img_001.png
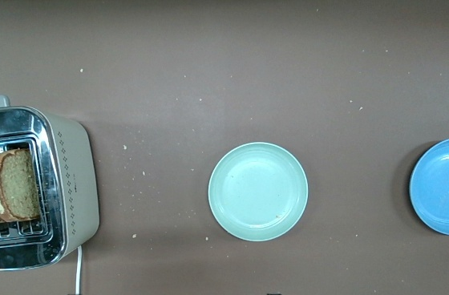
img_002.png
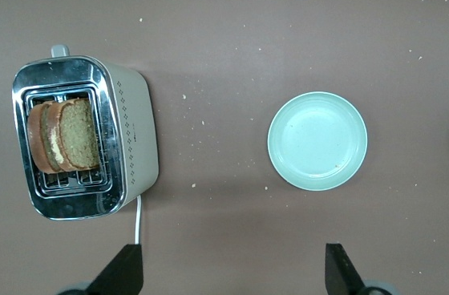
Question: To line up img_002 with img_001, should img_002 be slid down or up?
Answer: down

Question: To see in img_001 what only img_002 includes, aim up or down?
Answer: down

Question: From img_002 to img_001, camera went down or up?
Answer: up

